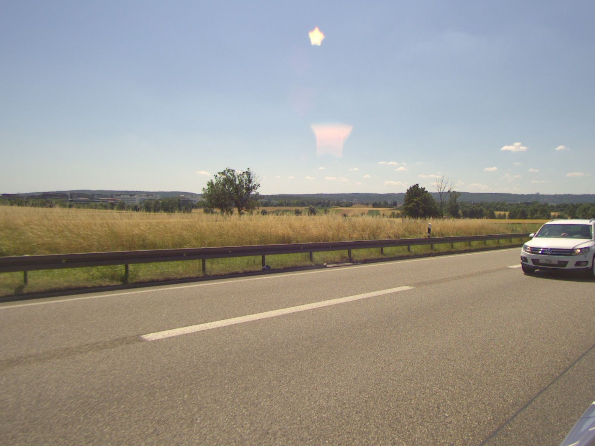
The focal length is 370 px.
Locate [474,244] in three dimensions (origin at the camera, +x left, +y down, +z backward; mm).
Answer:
(-9884, 1163, -20483)

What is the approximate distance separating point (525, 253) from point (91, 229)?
13.7 m

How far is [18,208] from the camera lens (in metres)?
12.2

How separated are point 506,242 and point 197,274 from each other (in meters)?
20.8

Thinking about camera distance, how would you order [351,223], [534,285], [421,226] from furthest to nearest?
[421,226] → [351,223] → [534,285]

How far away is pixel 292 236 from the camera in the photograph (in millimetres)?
16222

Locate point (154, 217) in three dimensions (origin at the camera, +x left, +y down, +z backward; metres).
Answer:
(5.60, -0.20, -14.72)

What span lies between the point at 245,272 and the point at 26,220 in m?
8.25

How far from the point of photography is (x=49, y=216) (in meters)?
12.1

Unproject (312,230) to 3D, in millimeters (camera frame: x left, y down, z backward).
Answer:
(-715, 337, -17515)

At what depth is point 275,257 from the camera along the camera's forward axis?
1243 centimetres

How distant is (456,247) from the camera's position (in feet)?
61.8

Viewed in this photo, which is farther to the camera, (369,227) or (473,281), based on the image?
(369,227)

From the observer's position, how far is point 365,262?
44.4 feet

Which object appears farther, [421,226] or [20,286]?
[421,226]

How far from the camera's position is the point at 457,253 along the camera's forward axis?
17.6 m

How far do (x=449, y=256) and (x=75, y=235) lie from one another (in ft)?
46.4

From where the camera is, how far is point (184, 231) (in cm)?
1334

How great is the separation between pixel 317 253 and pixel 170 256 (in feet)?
20.5

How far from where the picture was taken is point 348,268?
39.0 feet

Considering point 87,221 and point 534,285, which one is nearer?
point 534,285

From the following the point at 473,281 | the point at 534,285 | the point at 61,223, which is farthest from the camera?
the point at 61,223

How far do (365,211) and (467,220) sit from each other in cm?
1002
